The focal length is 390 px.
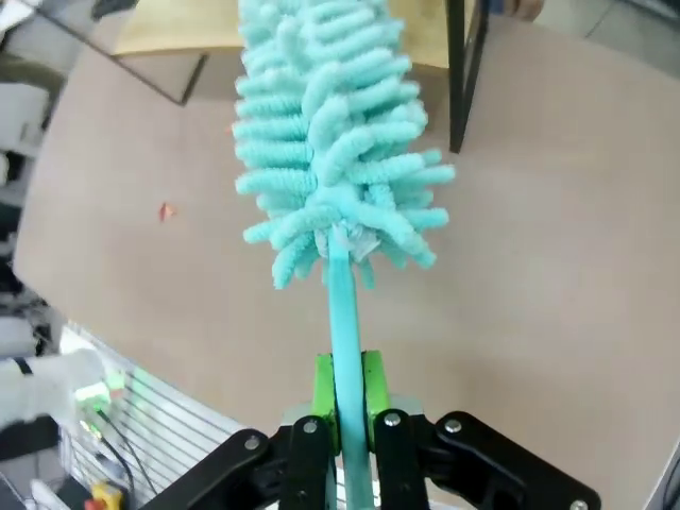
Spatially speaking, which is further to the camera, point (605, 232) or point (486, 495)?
point (605, 232)

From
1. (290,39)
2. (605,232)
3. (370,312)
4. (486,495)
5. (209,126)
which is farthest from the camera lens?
(209,126)

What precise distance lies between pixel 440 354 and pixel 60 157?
0.762 metres

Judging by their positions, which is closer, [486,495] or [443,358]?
[486,495]

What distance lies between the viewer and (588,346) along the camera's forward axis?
33.7cm

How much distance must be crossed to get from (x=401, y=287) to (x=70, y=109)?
28.59 inches

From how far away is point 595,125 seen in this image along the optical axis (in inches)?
13.23

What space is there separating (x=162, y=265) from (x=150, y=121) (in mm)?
239

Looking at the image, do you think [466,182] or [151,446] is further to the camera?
[151,446]

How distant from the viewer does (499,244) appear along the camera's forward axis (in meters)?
0.382

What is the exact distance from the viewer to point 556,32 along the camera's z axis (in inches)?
13.86

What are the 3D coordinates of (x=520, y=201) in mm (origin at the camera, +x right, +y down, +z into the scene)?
(198, -69, 374)

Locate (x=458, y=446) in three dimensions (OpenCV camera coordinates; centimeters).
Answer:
(3.3, 4.8, 9.2)

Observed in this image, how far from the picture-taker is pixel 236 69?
1.742 ft

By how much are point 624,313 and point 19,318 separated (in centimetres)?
257.3

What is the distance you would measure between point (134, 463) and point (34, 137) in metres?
2.325

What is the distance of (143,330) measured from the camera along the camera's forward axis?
565mm

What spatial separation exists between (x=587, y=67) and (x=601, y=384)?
0.356m

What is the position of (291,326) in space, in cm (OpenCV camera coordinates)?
(-5.2, 7.5, 47.9)

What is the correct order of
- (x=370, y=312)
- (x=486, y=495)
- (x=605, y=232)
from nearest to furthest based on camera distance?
(x=486, y=495)
(x=605, y=232)
(x=370, y=312)

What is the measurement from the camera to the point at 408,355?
0.418 metres

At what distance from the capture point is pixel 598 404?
32.6 centimetres

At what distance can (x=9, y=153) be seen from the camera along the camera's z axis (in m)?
1.739
